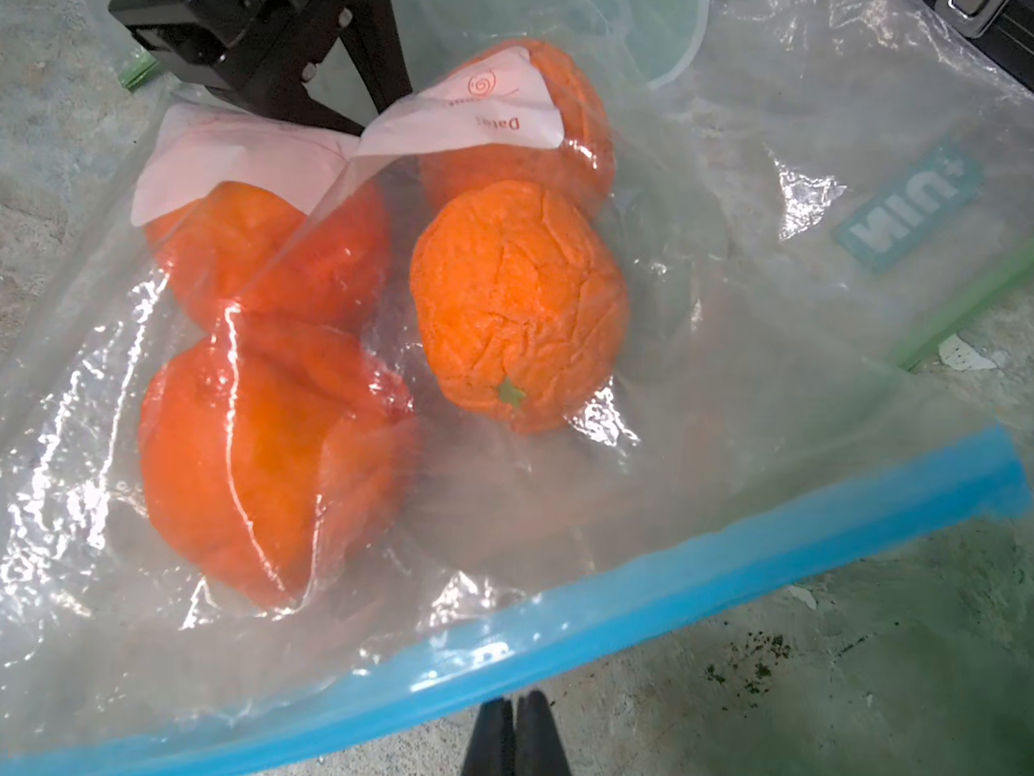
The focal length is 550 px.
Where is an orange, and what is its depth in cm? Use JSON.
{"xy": [518, 283], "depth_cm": 14.4}
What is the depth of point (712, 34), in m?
0.271
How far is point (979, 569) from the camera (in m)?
0.178
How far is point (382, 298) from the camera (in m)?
0.164
